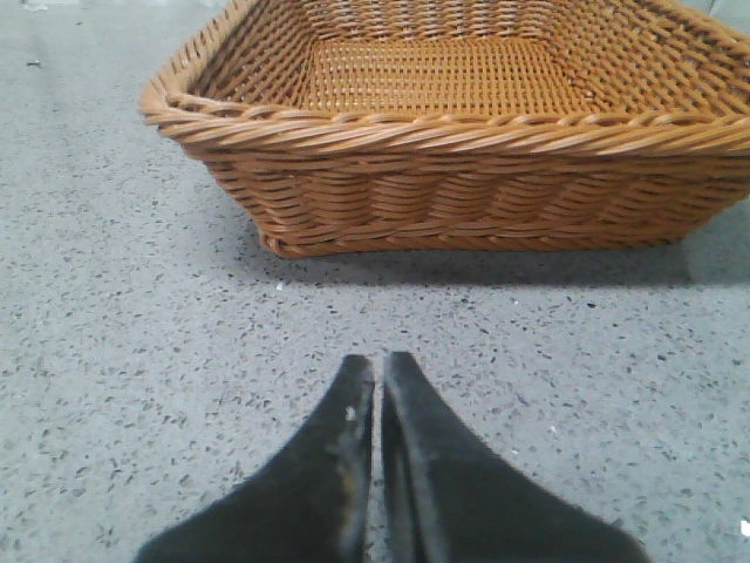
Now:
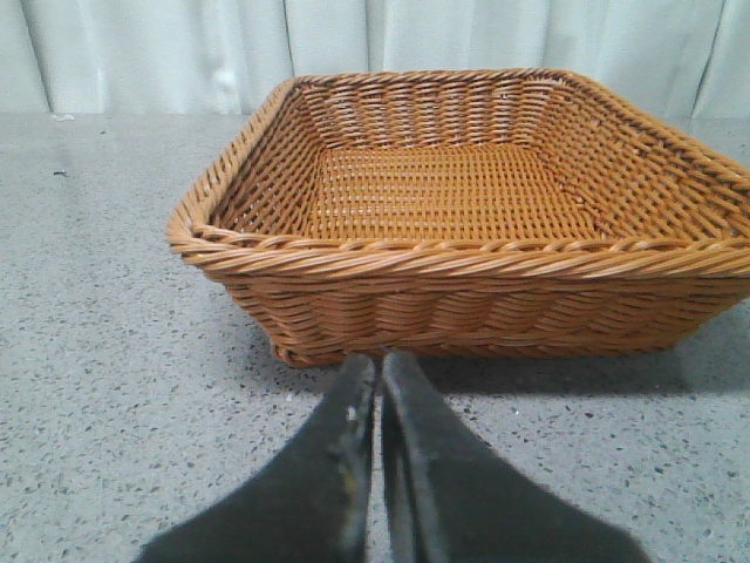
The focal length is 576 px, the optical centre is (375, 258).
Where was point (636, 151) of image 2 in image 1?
[654, 38]
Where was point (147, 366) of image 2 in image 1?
[129, 255]
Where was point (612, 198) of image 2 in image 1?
[624, 90]
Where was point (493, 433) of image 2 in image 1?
[491, 321]
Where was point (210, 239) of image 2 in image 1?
[187, 109]
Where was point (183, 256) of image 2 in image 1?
[159, 128]
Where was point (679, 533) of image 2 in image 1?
[680, 417]
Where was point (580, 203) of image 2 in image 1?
[590, 97]
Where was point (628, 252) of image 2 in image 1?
[648, 127]
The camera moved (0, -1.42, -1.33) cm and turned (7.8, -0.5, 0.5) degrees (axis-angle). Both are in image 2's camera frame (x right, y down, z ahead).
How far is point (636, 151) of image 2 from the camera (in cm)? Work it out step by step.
Match in image 1: (654, 38)
Lens distortion: small
Without the rotation = (654, 38) rotated by (-7.8, 0.5, -0.5) degrees = (647, 121)
Parallax in y = 121 - 151 = -30 px
Pixels from centre = 121 - 258 = -137 px
Depth = (focal length * move down - pixels from centre * move ahead) / parallax = (576 * (-1.42) - (-137) * (-1.33)) / (-30) = (-817.92 - 182.21) / (-30) = -1000.13 / (-30) = 33.3 cm
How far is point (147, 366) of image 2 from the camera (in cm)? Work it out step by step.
Match in image 1: (129, 255)
Lens distortion: small
Without the rotation = (129, 255) rotated by (-7.8, 0.5, -0.5) degrees = (133, 336)
Parallax in y = 336 - 366 = -30 px
Pixels from centre = 336 - 258 = 78 px
Depth = (focal length * move down - pixels from centre * move ahead) / parallax = (576 * (-1.42) - 78 * (-1.33)) / (-30) = (-817.92 - (-103.74)) / (-30) = -714.18 / (-30) = 23.8 cm
